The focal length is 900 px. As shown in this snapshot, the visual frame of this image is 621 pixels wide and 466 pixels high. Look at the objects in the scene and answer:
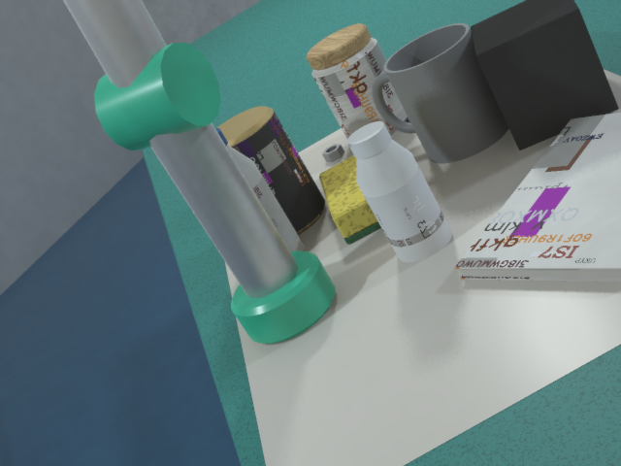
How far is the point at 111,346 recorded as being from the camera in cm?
278.1

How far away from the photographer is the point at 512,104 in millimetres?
730

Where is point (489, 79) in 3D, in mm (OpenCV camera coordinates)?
(143, -123, 722)

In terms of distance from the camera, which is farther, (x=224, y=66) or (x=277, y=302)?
(x=224, y=66)

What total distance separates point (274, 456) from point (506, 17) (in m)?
0.417

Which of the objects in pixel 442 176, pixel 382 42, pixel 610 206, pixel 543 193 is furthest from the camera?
pixel 382 42

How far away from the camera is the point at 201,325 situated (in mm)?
773

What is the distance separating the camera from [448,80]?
0.757 meters

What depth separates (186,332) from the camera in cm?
259.6

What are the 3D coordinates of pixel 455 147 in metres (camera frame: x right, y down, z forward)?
(0.126, -0.075, 0.786)

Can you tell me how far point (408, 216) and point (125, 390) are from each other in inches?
77.14

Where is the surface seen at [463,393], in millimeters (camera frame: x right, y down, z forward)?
(89, 93, 524)

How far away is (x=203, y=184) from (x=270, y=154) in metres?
0.171

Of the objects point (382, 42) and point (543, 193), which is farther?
point (382, 42)

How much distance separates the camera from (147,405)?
234.7cm

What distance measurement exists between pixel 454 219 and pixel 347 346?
14.6cm

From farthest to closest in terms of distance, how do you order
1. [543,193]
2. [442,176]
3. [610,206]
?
[442,176], [543,193], [610,206]

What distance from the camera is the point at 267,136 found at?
0.794 meters

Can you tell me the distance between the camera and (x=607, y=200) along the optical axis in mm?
600

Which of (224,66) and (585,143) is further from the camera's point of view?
(224,66)

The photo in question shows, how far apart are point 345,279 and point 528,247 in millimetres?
165

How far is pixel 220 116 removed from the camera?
1333 mm

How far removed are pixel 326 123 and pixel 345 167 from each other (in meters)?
0.241
